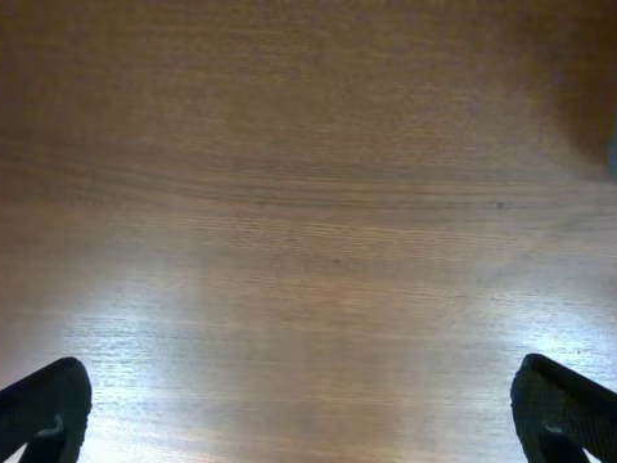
pixel (66, 229) distance from lens	32.8 centimeters
pixel (296, 360) depth estimate	35.8 centimeters
distance from camera to pixel (274, 308)	34.2 centimeters
pixel (140, 257) depth from viewpoint	33.3 centimeters
